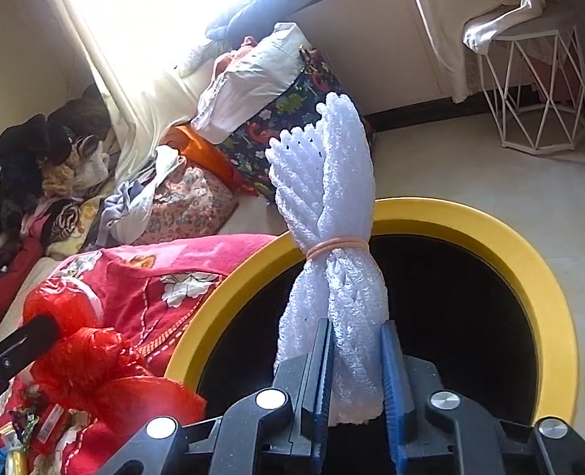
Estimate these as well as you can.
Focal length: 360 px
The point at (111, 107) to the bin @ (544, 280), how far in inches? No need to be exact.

84

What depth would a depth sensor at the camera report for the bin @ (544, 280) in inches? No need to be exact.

6

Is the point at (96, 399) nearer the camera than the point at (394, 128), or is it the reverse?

point at (96, 399)

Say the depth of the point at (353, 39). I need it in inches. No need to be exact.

48

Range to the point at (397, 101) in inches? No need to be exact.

53

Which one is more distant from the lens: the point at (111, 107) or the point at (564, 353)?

point at (111, 107)

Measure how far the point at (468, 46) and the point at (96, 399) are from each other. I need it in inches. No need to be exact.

44

